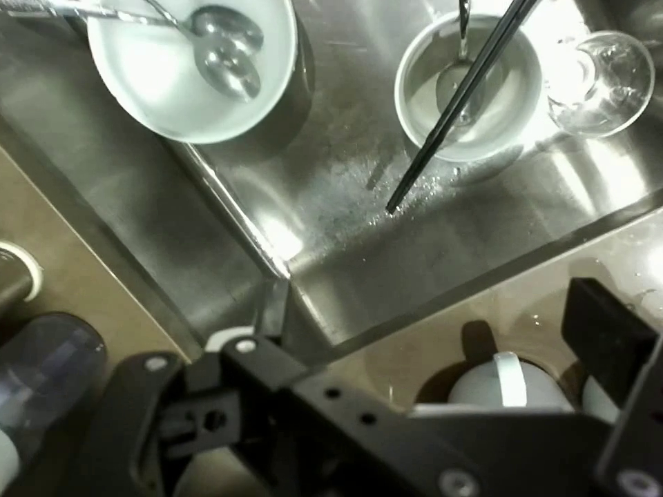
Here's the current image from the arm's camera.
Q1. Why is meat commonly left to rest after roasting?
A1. Resting helps the meat retain its juices when it is carved.

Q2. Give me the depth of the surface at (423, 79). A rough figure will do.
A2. roughly 42 cm

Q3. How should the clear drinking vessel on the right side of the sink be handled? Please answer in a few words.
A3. Gently, with a light grip.

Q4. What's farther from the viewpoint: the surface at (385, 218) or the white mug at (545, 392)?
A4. the surface at (385, 218)

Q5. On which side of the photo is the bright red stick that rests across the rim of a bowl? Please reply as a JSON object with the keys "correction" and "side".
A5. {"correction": "The stick is black, not bright red.", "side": "right"}

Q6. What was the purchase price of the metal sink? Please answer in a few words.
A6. The photo cannot show that.

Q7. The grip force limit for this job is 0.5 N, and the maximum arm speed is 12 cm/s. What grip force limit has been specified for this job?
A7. The specified grip force limit is 0.5 N.

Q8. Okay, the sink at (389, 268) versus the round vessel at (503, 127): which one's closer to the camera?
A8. the round vessel

